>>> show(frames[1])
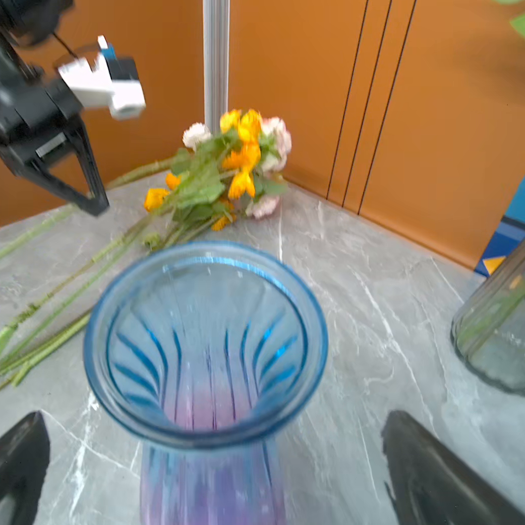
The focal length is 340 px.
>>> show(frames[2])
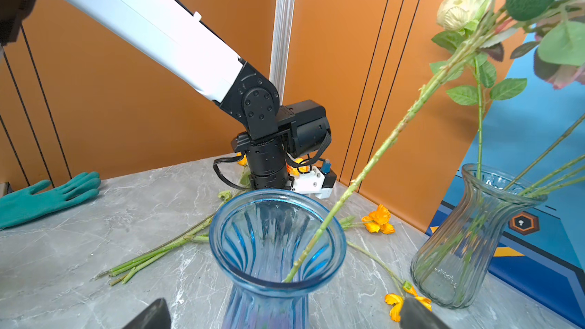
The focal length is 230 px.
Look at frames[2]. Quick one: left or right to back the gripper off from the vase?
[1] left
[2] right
1
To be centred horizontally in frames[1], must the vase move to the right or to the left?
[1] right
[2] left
1
